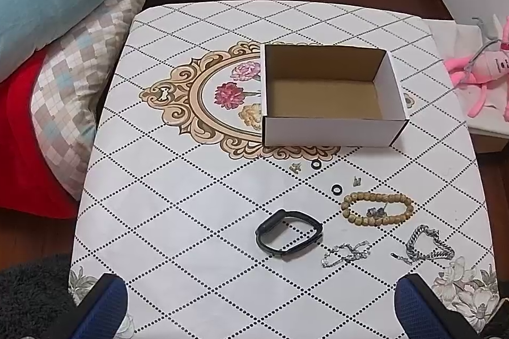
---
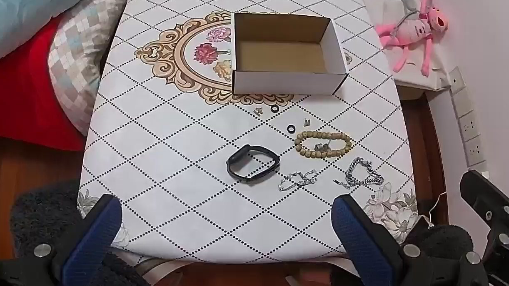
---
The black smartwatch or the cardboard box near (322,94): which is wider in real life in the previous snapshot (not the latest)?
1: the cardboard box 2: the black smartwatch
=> 1
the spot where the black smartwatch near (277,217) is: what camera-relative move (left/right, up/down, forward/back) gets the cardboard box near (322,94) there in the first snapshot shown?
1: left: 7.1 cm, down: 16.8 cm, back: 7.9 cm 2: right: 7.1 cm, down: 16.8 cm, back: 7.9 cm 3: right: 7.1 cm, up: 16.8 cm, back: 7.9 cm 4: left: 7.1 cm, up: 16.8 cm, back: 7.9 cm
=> 1
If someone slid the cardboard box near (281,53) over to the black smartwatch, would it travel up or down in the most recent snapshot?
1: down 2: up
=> 1
